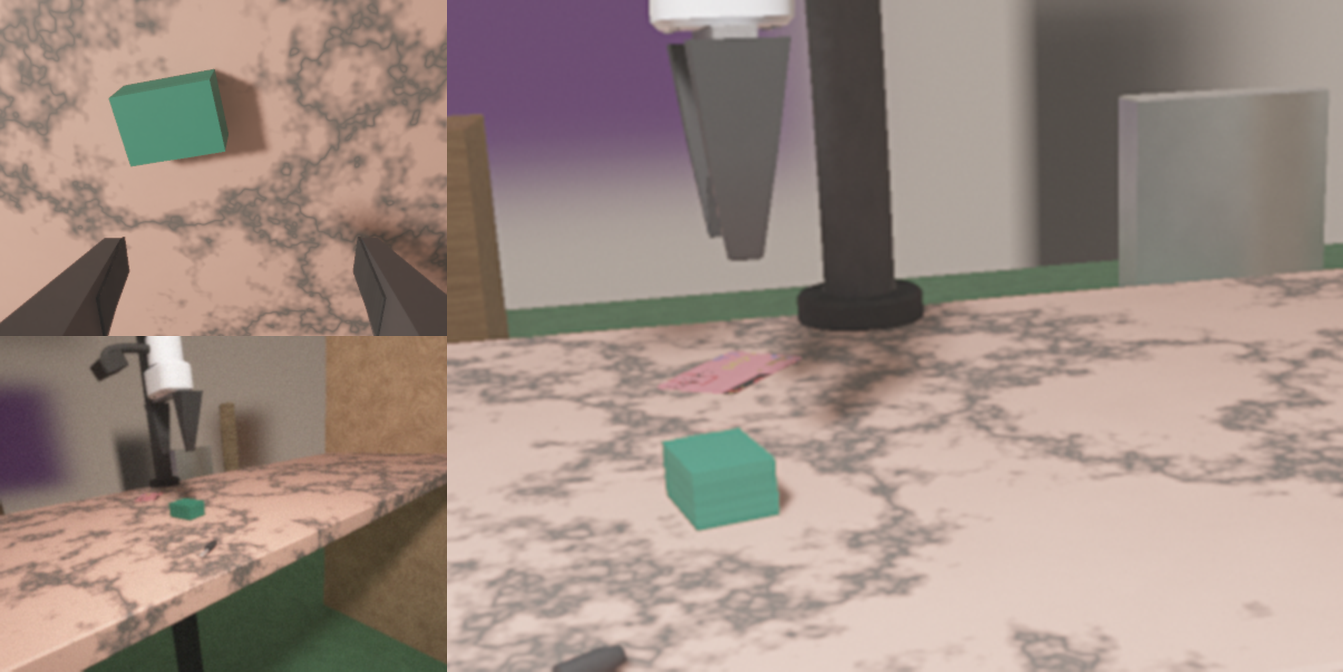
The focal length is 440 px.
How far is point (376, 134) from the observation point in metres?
0.245

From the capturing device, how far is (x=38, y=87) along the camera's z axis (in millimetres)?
250

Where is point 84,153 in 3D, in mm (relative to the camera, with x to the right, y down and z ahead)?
(-83, -9, 264)

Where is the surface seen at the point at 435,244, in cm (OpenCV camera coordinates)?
(13.5, 4.9, 27.2)

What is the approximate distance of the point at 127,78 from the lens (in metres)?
0.244

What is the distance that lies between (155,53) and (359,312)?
21.6cm

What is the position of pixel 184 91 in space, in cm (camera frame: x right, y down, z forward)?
(-1.9, -3.7, 21.6)

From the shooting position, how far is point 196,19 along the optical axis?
228 mm

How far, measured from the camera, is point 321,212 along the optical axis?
26.8cm

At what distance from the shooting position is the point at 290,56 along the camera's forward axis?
23.1 cm

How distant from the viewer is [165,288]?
30.2 cm

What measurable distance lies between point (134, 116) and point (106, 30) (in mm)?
50

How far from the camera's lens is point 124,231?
28.5 cm

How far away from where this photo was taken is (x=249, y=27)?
0.227 metres

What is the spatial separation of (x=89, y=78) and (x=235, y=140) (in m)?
0.088
